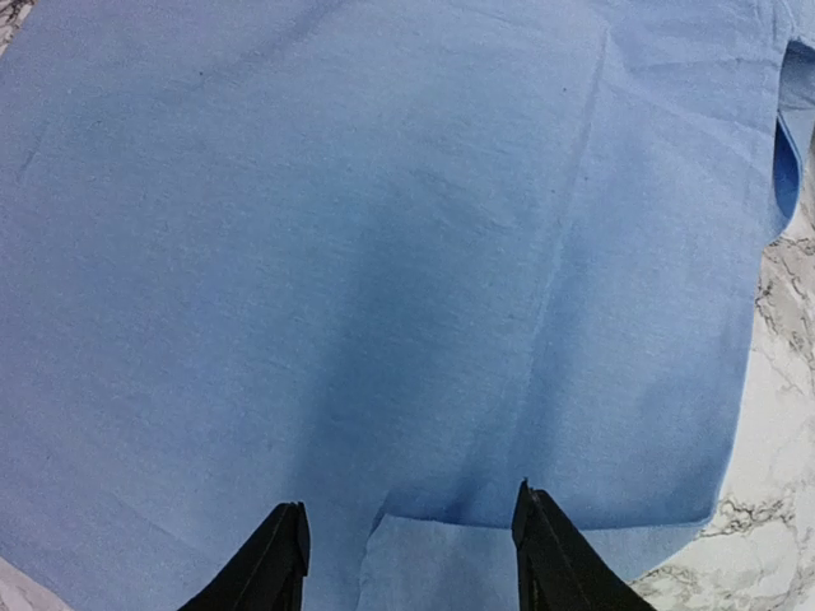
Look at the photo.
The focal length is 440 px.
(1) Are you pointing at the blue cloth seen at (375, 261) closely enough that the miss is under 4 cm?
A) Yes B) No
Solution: A)
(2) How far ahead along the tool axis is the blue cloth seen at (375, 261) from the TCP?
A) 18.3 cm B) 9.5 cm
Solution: B)
